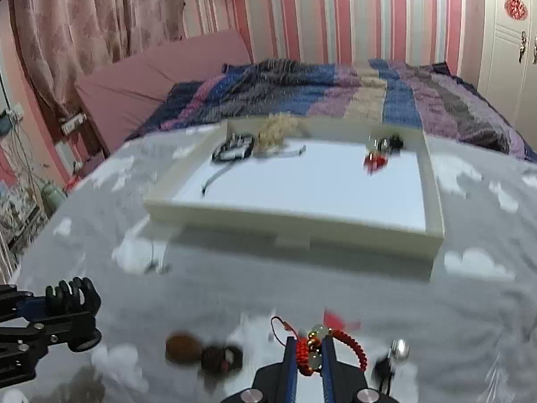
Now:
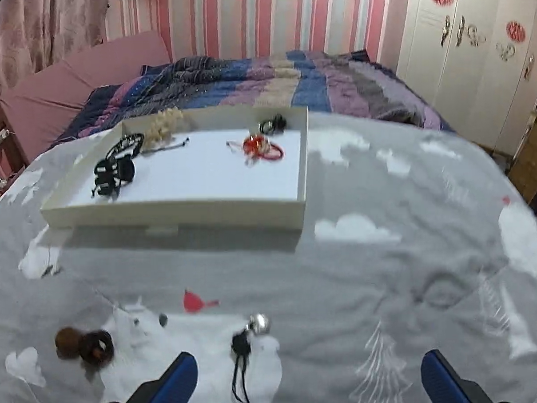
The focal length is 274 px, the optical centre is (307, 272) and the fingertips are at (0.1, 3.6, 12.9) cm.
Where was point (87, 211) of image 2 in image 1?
[203, 210]
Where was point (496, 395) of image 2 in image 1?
out of view
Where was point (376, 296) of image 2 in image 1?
[497, 332]
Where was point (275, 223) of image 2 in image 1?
[411, 251]
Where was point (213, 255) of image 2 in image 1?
[351, 276]
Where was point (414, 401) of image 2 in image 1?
out of view
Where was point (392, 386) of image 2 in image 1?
out of view
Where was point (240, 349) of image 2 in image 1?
[384, 374]
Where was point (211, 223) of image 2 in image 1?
[347, 242]
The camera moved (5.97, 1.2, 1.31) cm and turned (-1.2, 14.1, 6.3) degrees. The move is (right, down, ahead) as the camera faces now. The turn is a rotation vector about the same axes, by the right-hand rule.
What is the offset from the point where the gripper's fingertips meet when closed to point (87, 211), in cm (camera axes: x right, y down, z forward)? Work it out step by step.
Same point in image 1: (203, 210)
Lens distortion: too large to triangulate
Depth by eye: about 21.3 cm
Right of the camera: about -23.0 cm
Down from the camera: about -6.4 cm
From the fingertips = (right, down, depth) - fingertips = (-23.0, -6.4, 21.3) - (0.1, 3.6, 12.9) = (-23.1, -10.0, 8.4) cm
Would the fingertips close on that exact spot? no
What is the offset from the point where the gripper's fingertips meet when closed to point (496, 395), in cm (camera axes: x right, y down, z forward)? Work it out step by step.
Same point in image 1: out of view, so can't triangulate
Depth by eye: about 16.1 cm
Right of the camera: about 14.8 cm
Down from the camera: about 9.6 cm
From the fingertips = (right, down, depth) - fingertips = (14.8, 9.6, 16.1) - (0.1, 3.6, 12.9) = (14.7, 6.0, 3.2) cm
Would the fingertips close on that exact spot? no
